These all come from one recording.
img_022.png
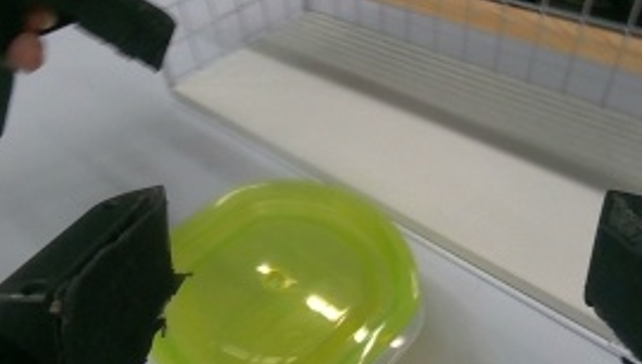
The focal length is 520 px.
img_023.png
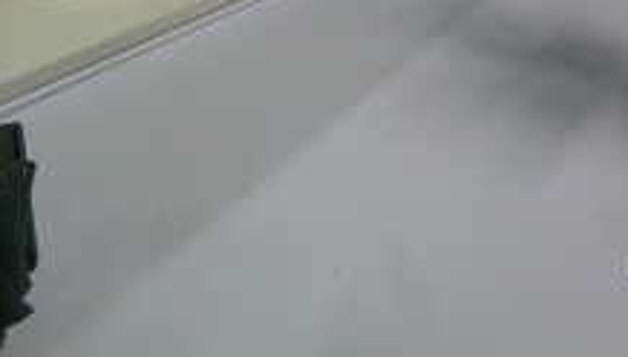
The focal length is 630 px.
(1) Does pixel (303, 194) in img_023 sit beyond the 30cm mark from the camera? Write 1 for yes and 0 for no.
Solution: 0
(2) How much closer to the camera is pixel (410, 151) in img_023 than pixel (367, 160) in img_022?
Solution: 4.6cm.
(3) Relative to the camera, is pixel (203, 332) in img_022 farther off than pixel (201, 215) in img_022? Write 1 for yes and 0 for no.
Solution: 0
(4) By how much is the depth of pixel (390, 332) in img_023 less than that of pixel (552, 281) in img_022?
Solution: 4.1cm.
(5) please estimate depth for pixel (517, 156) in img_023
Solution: 28.9cm.
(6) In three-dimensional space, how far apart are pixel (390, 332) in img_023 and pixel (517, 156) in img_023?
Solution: 12.6cm.
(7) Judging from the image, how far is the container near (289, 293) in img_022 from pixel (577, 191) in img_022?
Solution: 17.6cm.
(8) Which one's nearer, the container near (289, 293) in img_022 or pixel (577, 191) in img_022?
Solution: The container near (289, 293) in img_022.
